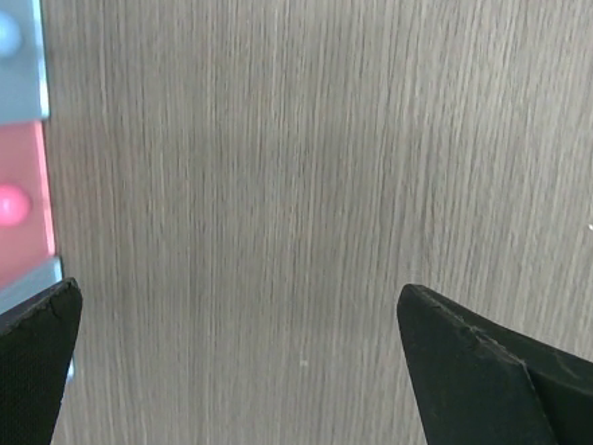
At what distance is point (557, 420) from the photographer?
78mm

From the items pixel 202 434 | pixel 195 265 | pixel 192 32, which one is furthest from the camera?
pixel 202 434

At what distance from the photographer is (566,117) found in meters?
0.223

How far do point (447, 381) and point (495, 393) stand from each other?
22 millimetres

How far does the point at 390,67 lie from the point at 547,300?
0.125 metres

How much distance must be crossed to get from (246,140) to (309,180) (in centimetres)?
3.5

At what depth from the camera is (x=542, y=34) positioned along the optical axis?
0.712ft

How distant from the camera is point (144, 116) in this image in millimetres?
248

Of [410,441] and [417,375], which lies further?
[410,441]

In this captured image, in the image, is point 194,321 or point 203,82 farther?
point 194,321

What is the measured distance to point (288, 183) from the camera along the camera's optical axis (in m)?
0.246

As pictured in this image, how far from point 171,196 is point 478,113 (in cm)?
14.4

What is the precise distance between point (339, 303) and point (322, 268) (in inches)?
0.76

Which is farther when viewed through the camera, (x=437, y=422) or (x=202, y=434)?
(x=202, y=434)

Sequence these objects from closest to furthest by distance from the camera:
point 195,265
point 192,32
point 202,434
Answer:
point 192,32 < point 195,265 < point 202,434

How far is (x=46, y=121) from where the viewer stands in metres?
0.256

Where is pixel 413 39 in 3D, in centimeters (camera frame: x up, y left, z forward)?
(7.6, -4.8, 22.4)

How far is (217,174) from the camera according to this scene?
0.821 feet

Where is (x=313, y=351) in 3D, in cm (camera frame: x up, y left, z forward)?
(-6.5, -0.8, 26.6)

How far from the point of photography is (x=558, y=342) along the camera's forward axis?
0.810 feet

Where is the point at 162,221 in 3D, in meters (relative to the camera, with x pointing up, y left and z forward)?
(0.001, 0.067, 0.260)

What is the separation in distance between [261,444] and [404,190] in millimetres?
157

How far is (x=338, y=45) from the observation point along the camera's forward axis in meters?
0.228
